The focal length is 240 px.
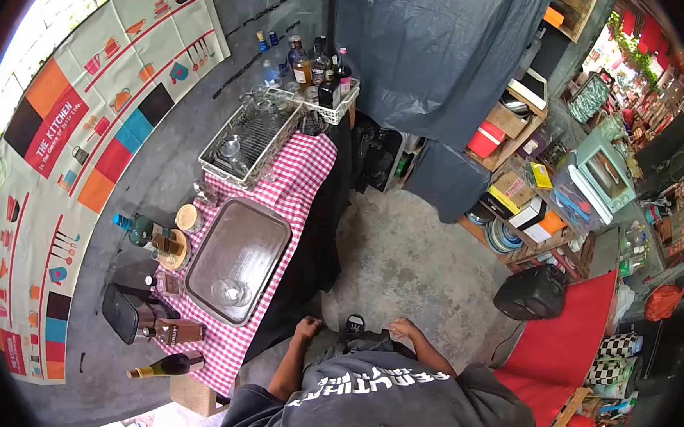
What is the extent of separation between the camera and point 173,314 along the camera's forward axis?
25.85 inches

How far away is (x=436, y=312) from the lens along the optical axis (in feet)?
4.328

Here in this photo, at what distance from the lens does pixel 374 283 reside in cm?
140.0

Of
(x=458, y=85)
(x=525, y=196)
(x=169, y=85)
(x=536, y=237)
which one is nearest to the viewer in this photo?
(x=169, y=85)

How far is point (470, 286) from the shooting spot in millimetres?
1356

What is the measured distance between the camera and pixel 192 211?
0.749 meters

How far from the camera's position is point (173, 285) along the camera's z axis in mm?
678

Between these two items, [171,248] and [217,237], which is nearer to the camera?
[171,248]

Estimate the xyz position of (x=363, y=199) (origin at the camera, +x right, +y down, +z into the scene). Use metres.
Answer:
(0.142, -0.092, 1.597)

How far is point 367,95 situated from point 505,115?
0.651m

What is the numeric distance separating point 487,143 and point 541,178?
324 millimetres

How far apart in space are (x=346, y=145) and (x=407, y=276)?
871 mm

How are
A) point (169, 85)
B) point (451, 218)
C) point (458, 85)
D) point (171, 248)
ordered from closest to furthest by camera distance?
point (169, 85) < point (171, 248) < point (458, 85) < point (451, 218)

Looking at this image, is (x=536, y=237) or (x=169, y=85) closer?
(x=169, y=85)

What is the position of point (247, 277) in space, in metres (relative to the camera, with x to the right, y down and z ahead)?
(-0.315, 0.216, 0.744)

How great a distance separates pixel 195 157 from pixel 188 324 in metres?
0.599

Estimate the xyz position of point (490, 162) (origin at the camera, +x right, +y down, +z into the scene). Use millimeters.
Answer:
(752, -259, 1036)

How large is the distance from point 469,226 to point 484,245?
0.605 feet

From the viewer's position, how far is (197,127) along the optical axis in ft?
2.358

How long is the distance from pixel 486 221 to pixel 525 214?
41.5cm

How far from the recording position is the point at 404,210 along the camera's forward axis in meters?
1.556

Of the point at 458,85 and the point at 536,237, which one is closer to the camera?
the point at 458,85

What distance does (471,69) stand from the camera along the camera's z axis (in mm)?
665
